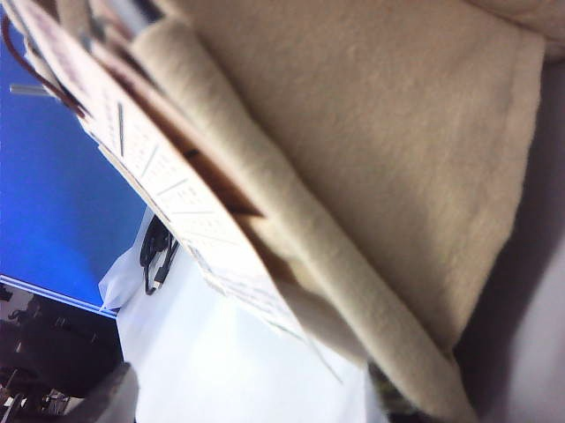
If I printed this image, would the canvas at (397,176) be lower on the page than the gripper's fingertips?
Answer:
No.
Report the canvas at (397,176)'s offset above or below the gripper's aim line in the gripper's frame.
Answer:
Shift 39 mm up.
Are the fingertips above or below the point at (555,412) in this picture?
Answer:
In the picture, the fingertips are above the point at (555,412).
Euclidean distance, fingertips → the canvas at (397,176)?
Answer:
Around 57 mm to the canvas at (397,176).
